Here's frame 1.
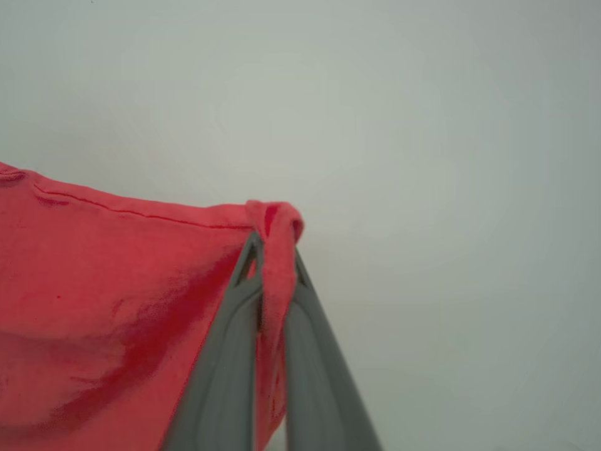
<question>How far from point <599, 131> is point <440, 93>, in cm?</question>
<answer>It comes to 12.8 cm.</answer>
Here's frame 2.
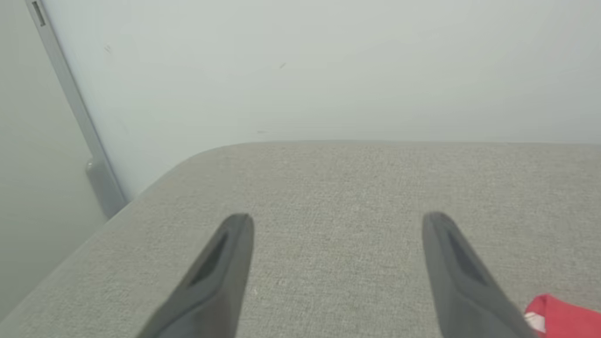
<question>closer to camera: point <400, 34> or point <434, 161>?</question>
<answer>Point <434, 161> is closest.</answer>
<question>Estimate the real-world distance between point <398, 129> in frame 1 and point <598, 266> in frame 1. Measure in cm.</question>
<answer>I'd say 22.1 cm.</answer>
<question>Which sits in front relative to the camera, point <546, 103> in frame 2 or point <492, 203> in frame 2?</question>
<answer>point <492, 203> in frame 2</answer>
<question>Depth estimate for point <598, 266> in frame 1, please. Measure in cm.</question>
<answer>Approximately 29.6 cm.</answer>
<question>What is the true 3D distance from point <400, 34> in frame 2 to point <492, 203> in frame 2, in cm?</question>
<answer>Roughly 33.3 cm.</answer>
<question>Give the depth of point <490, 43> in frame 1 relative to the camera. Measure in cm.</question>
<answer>Its depth is about 25.5 cm.</answer>
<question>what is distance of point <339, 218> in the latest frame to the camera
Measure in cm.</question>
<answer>Close to 35.4 cm.</answer>
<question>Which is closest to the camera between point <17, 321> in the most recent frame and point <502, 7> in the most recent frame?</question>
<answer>I'd say point <17, 321> in the most recent frame.</answer>
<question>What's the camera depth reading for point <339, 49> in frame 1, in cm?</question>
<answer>Roughly 27.5 cm from the viewpoint.</answer>
